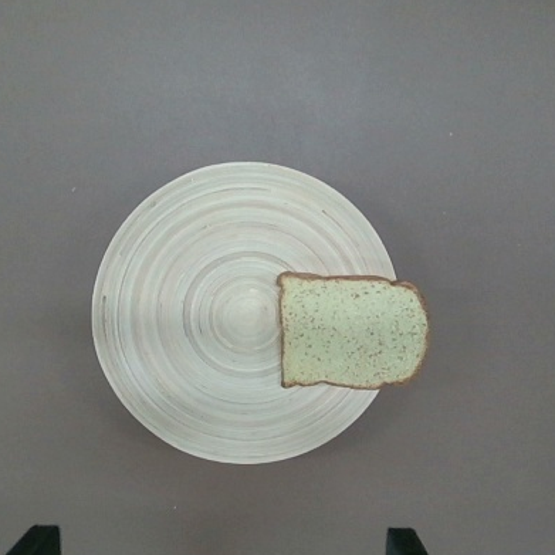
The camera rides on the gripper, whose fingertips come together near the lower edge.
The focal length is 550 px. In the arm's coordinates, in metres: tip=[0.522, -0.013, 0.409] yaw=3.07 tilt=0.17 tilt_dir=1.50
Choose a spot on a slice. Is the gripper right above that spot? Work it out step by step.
Slice: at (352, 334)
Where the gripper would land: (250, 288)
Offset right in the picture ≈ 0.097 m
Offset up in the picture ≈ -0.038 m
Picture right, in the arm's axes = (cos(yaw), sin(yaw)) = (cos(3.07), sin(3.07)) = (-0.997, 0.072)
Picture up, in the arm's axes = (-sin(yaw), cos(yaw)) = (-0.072, -0.997)
Move = offset right × picture right + offset up × picture up = 0.097 × (-0.997, 0.072) + (-0.038) × (-0.072, -0.997) = (-0.094, 0.045) m
New position = tip + move = (0.522, -0.013) + (-0.094, 0.045) = (0.428, 0.032) m
Length of the move = √((-0.094)² + 0.045²) = 0.104 m
Lined up (within 0.02 m)? 0.104 ≥ 0.02, so no
